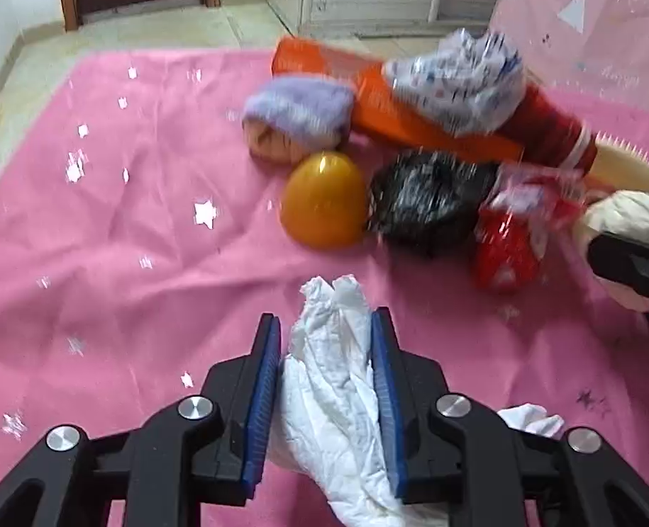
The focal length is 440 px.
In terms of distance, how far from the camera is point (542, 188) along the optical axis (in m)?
0.161

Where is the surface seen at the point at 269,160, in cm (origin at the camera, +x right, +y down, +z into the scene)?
(-2.9, -5.4, 22.3)

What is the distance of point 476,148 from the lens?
8.15 inches

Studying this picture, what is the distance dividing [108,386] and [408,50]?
7.047 feet

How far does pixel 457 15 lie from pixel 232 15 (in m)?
1.260

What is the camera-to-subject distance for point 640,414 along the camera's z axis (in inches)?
5.88

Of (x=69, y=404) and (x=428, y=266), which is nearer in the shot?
(x=69, y=404)

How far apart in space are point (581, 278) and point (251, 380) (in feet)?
0.598

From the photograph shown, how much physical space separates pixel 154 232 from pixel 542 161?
0.635ft

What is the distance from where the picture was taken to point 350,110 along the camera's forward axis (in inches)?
8.07

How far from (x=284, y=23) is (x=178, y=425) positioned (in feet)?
7.567

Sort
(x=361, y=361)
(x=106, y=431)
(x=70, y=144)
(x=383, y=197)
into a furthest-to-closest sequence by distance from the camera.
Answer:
1. (x=70, y=144)
2. (x=383, y=197)
3. (x=106, y=431)
4. (x=361, y=361)

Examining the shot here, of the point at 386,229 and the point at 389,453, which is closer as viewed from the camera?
the point at 389,453

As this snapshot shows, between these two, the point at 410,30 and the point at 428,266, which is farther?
the point at 410,30

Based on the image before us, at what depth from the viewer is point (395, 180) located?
0.598 feet

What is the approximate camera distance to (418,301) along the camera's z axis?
0.180 metres

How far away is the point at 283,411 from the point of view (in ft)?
0.336

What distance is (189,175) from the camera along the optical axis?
21.2cm

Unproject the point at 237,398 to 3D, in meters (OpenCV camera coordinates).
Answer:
(-0.018, 0.028, 0.085)

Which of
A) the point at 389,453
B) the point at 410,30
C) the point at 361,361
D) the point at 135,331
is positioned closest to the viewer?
the point at 389,453

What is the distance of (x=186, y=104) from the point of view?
9.73 inches

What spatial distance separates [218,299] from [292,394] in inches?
3.05

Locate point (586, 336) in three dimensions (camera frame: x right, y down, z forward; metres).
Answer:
(0.121, 0.037, 0.175)
